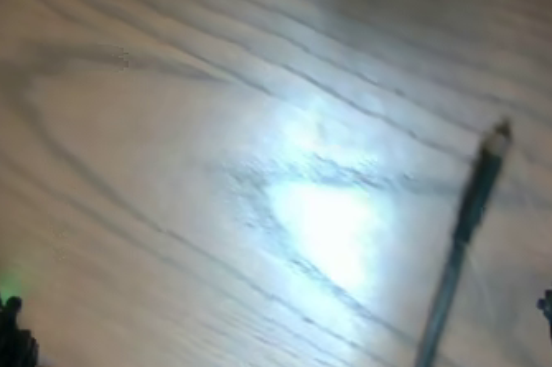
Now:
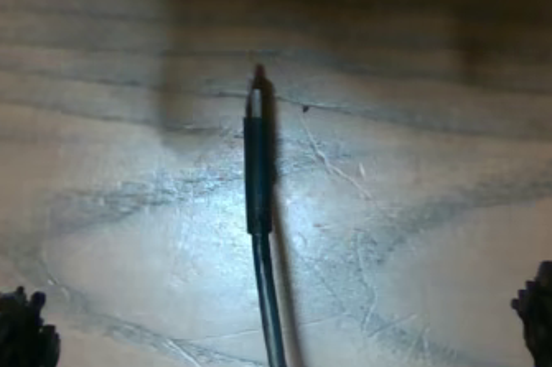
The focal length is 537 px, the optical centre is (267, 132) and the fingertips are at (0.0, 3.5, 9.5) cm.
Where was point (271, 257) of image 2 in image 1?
[460, 265]
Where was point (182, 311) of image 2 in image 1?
[355, 270]
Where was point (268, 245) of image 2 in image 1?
[462, 255]
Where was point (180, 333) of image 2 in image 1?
[345, 285]
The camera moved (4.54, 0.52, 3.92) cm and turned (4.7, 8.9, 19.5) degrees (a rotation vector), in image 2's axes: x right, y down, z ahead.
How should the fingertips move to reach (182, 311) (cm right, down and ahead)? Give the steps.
Same point in image 1: (355, 270)
Lens distortion: small
With the camera's turn undone = (355, 270) rotated by (-4.7, -8.9, -19.5) degrees = (322, 290)
Parallax in x = 322 - 182 = 140 px
Pixels from centre = 322 - 267 = 55 px
Depth = (focal length * move right - pixels from centre * move ahead) / parallax = (537 * 4.54 - 55 * 3.92) / 140 = (2437.98 - 215.6) / 140 = 2222.38 / 140 = 15.9 cm
Right of the camera = (x - centre x) * depth / focal length = (182 - 267) * 15.9 / 537 = -2.5 cm
Down from the camera = (y - centre y) * depth / focal length = (311 - 132) * 15.9 / 537 = 5.3 cm
From the fingertips = (right, down, depth) - fingertips = (-2.5, 5.3, 15.9) - (0.0, 3.5, 9.5) = (-2.5, 1.8, 6.4) cm
Between the fingers? no
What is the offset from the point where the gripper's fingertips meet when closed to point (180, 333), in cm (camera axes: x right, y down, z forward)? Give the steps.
Same point in image 1: (345, 285)
Lens distortion: small
With the camera's turn undone = (345, 285) rotated by (-4.7, -8.9, -19.5) degrees = (318, 308)
Parallax in x = 318 - 180 = 138 px
Pixels from centre = 318 - 267 = 51 px
Depth = (focal length * move right - pixels from centre * move ahead) / parallax = (537 * 4.54 - 51 * 3.92) / 138 = (2437.98 - 199.92) / 138 = 2238.06 / 138 = 16.2 cm
Right of the camera = (x - centre x) * depth / focal length = (180 - 267) * 16.2 / 537 = -2.6 cm
Down from the camera = (y - centre y) * depth / focal length = (333 - 132) * 16.2 / 537 = 6.1 cm
From the fingertips = (right, down, depth) - fingertips = (-2.6, 6.1, 16.2) - (0.0, 3.5, 9.5) = (-2.6, 2.6, 6.7) cm
Between the fingers? no
